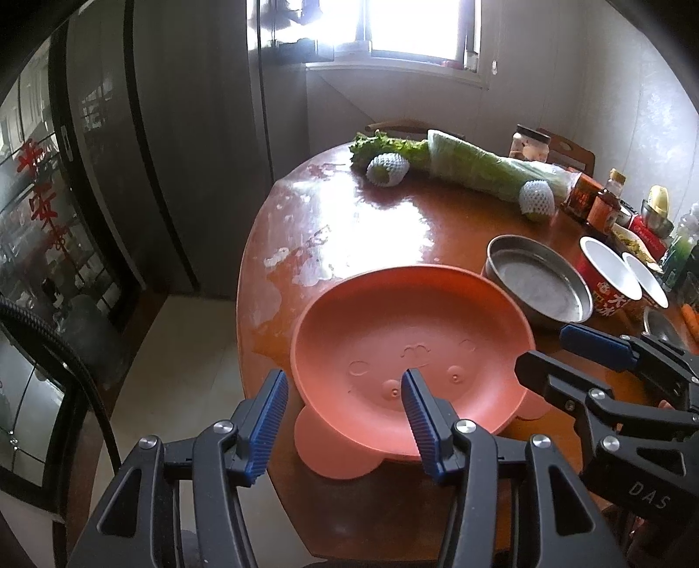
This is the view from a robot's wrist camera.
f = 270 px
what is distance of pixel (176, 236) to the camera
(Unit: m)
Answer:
0.956 m, roughly.
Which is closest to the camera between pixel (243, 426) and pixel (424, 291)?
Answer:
Pixel (243, 426) is closest.
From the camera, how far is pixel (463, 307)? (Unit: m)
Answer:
Somewhere near 0.187 m.
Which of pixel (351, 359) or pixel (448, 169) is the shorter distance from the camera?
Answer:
Pixel (351, 359) is nearer the lens.
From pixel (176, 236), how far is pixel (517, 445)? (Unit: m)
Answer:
Straight line: 1.239 m.
